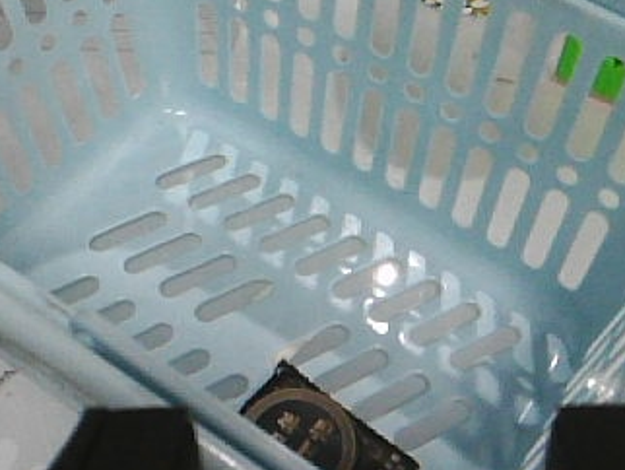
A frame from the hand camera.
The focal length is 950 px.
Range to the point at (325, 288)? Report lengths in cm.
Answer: About 45.6 cm.
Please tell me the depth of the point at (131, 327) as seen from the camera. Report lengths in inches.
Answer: About 17.4 in.
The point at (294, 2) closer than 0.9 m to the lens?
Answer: Yes.
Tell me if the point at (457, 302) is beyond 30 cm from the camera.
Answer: Yes.
